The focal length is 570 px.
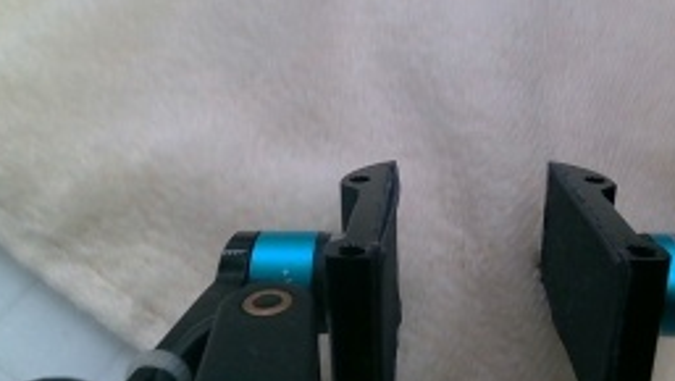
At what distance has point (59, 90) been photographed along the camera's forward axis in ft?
0.49

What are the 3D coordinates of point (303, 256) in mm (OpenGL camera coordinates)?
(-4, -9, -83)

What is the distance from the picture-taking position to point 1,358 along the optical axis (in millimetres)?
116

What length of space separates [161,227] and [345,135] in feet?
0.15

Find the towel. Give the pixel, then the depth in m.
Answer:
(453, 27), 0.153 m

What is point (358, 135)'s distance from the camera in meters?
0.14

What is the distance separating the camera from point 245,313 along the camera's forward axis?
0.231 ft

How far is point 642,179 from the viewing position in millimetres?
123

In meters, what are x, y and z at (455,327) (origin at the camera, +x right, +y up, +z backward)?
(0.024, -0.027, -0.112)

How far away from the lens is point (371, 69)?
0.484 feet

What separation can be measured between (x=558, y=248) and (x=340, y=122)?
66 millimetres

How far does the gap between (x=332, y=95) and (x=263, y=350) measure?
91 millimetres

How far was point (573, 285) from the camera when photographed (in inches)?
3.34

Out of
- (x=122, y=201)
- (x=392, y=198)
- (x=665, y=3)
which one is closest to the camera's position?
(x=392, y=198)

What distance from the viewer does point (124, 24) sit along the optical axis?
0.532 feet

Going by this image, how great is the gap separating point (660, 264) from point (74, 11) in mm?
159

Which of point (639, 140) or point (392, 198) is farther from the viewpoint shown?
point (639, 140)

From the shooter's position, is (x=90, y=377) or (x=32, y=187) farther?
(x=32, y=187)
